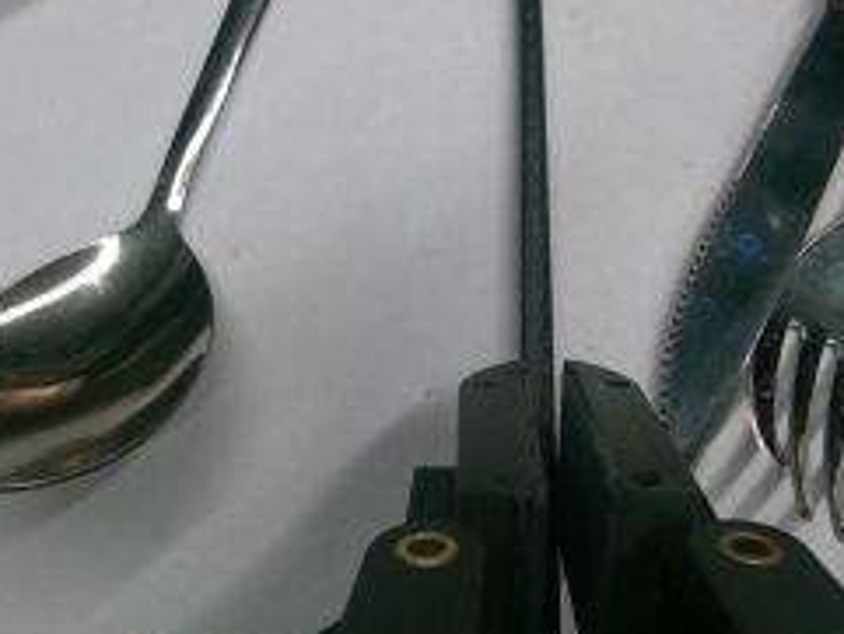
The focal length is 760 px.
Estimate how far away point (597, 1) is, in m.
0.15
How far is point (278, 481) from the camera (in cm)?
11.2
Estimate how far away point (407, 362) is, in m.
0.12
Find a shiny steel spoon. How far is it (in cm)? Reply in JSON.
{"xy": [57, 373], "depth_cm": 9.5}
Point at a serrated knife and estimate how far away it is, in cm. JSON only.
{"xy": [747, 246], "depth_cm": 12.8}
